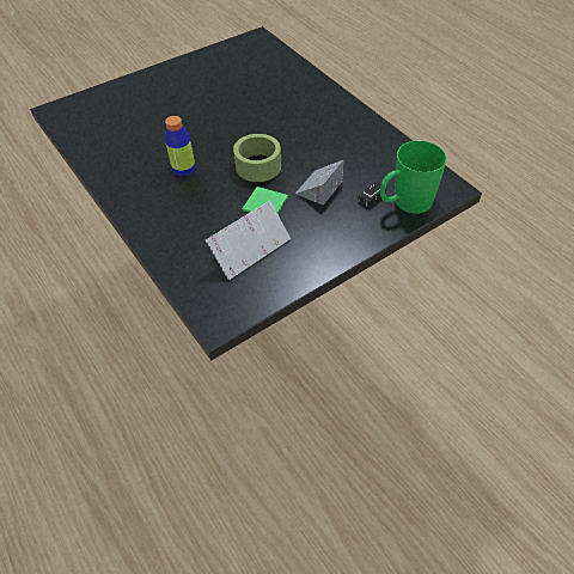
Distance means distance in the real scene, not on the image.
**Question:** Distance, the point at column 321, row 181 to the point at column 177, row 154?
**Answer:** 294 mm

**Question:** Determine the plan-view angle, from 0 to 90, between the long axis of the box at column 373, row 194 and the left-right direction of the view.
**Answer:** 46°

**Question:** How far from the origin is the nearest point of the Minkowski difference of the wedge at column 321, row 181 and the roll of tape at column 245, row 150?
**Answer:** 61 mm

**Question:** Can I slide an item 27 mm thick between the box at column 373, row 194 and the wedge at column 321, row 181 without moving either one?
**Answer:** Yes

